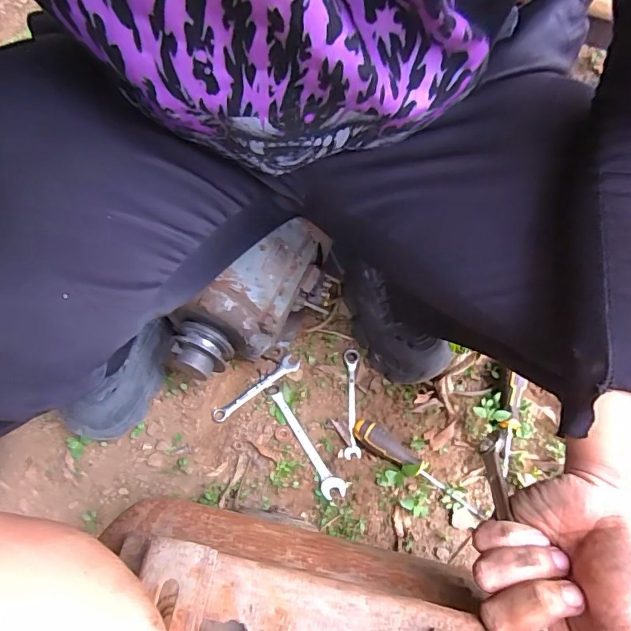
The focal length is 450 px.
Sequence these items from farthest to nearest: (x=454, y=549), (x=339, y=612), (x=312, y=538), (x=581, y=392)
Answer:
(x=454, y=549) → (x=312, y=538) → (x=581, y=392) → (x=339, y=612)

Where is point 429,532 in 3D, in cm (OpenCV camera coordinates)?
(13.7, 27.0, 52.6)

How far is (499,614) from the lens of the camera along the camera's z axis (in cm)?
22.3

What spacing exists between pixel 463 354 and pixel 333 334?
179 mm

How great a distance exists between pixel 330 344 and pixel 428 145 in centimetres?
32.0

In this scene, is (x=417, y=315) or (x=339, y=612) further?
(x=417, y=315)

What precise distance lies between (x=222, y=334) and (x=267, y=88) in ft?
1.045

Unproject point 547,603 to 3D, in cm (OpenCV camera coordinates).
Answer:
(11.5, 14.6, 21.4)

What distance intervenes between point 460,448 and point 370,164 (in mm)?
384

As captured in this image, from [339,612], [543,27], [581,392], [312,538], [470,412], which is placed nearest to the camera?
[339,612]

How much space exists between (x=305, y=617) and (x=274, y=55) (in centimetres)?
29.2

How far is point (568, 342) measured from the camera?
0.955 feet

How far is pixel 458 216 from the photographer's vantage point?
1.208 ft

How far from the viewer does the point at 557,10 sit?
39.7cm

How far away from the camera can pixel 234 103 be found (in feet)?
0.870

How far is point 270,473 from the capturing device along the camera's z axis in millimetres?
548

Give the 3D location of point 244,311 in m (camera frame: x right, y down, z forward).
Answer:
(-0.083, 0.001, 0.508)

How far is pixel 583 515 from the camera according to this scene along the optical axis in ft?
0.780

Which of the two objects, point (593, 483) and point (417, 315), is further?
point (417, 315)

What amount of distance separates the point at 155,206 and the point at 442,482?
46.6cm

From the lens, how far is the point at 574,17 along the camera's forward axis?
39.7cm

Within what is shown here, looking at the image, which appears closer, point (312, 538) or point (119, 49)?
point (119, 49)

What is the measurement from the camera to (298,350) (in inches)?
25.14
